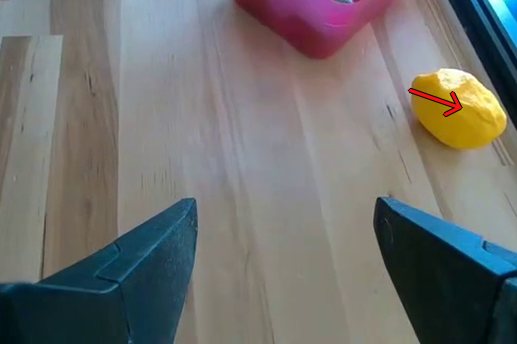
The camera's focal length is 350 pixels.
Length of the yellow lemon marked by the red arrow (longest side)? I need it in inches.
2.7

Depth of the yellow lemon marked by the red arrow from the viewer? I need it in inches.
9.4

